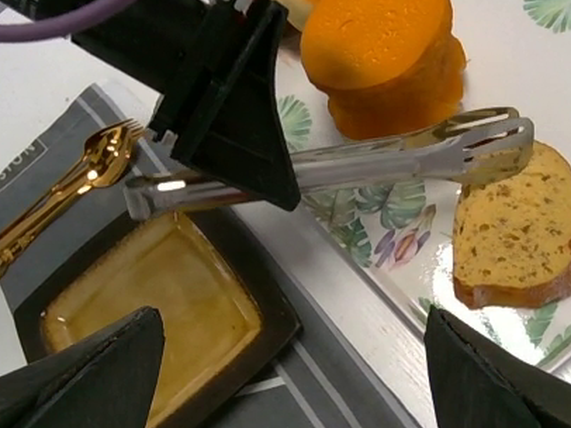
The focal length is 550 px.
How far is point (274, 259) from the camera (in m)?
0.438
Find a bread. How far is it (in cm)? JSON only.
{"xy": [518, 224], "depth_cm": 36.1}
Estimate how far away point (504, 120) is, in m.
0.340
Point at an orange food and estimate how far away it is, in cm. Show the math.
Pixel: (380, 48)
Opposite edges: (306, 70), (450, 32)
Span in pixels = sqrt((450 - 306)^2 + (70 - 32)^2) = 149 px
Physical span: about 10.3 cm
Depth = focal length * physical span / span in pixels = 550 * 10.3 / 149 = 38.0 cm
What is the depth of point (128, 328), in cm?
12.0
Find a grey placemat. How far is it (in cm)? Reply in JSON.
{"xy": [321, 393], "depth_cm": 38.0}
